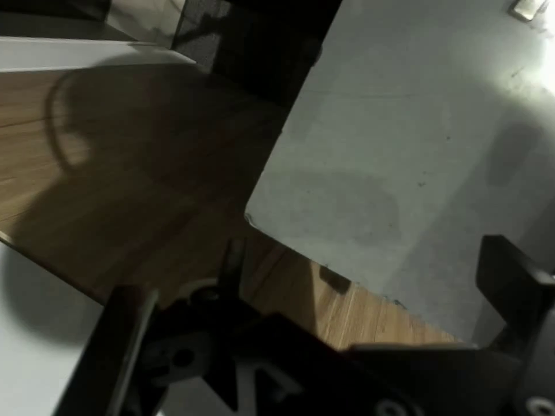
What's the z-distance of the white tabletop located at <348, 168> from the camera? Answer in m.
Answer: 0.20 metres
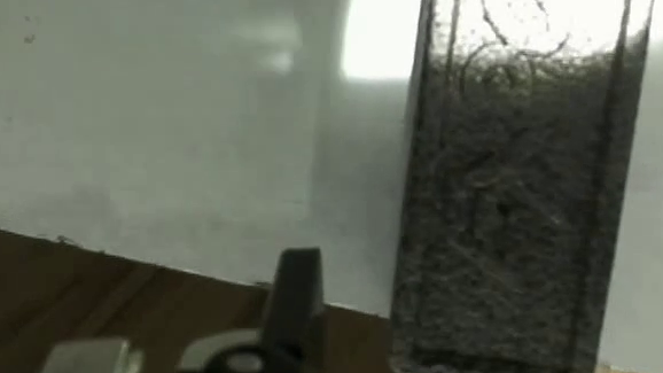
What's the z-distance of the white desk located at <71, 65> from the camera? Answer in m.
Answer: 0.24 metres
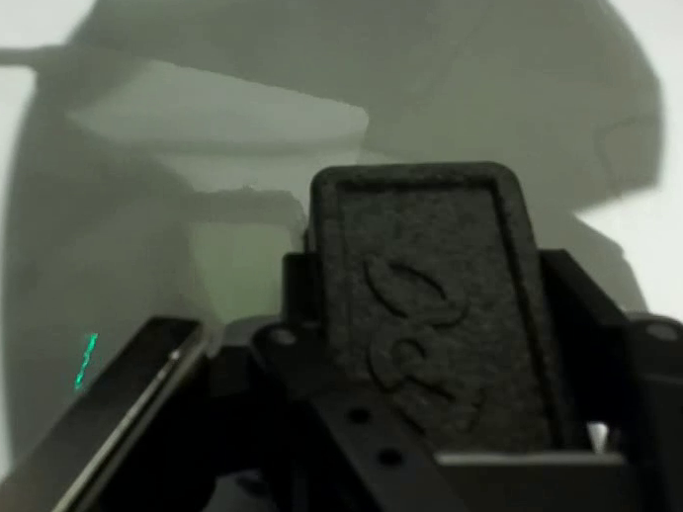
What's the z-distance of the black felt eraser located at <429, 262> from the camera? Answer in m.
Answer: 0.16 metres
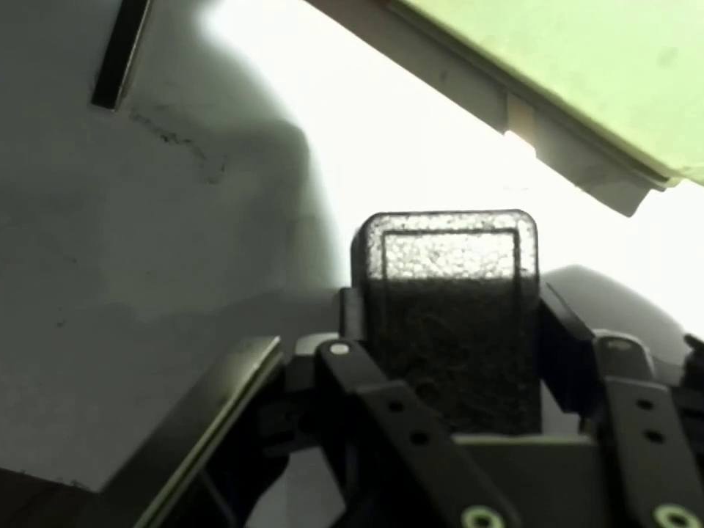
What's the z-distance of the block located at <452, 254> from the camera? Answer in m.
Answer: 0.16 metres
